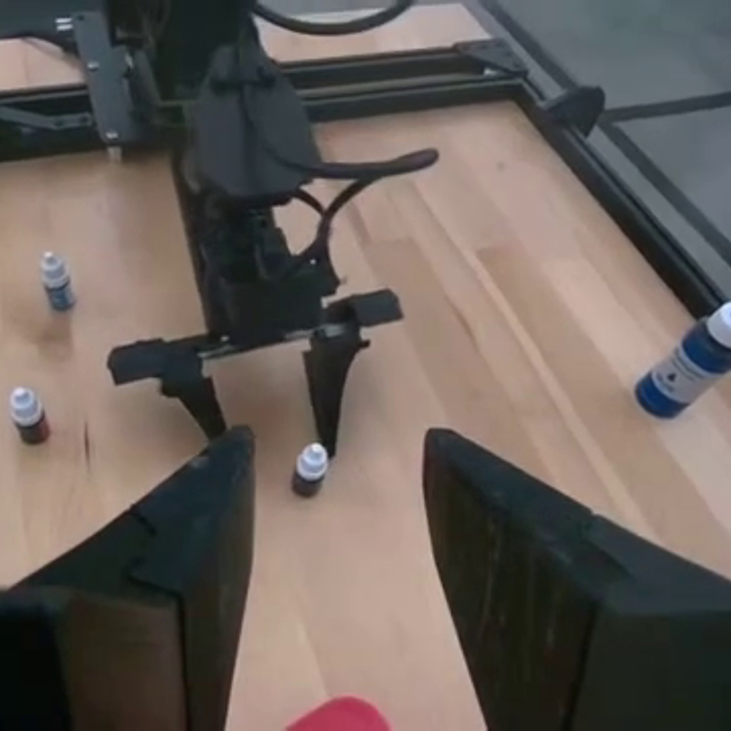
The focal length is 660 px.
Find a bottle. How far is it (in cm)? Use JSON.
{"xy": [715, 344], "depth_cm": 41.1}
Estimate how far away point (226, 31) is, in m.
0.367
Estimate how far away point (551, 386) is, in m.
0.478
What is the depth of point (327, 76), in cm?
65.8
